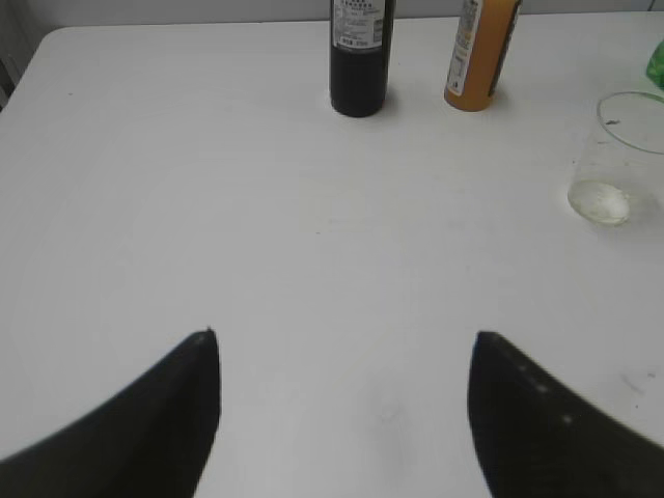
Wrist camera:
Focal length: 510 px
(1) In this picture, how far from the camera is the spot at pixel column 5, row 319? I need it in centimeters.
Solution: 36.1 centimeters
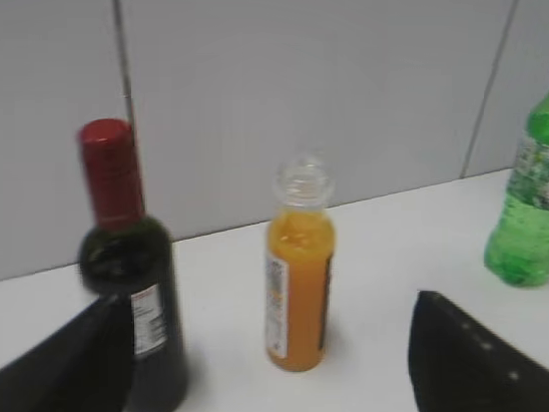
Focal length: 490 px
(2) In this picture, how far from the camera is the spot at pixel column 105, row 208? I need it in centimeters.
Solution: 27.9 centimeters
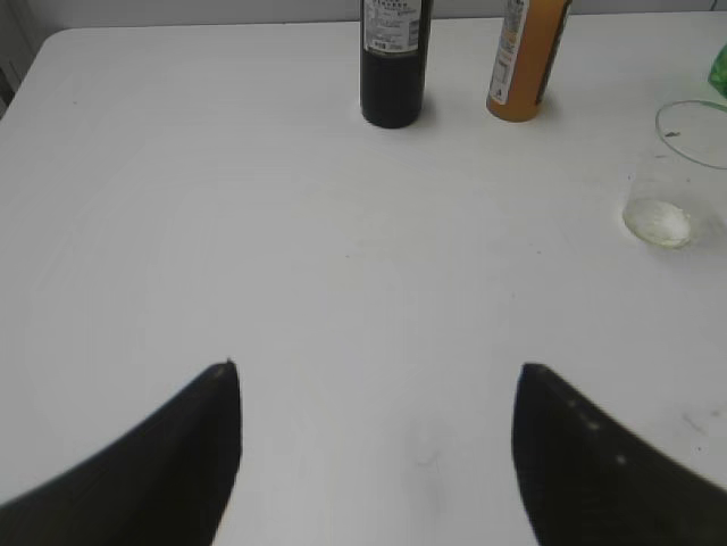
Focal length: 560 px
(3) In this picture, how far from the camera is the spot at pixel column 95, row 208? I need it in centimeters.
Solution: 44.6 centimeters
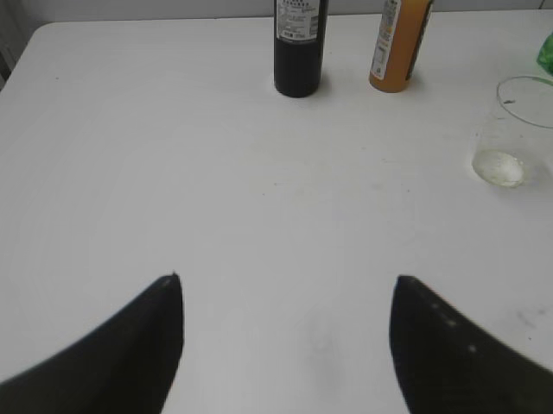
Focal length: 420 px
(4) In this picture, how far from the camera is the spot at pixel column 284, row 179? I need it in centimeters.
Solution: 42.8 centimeters
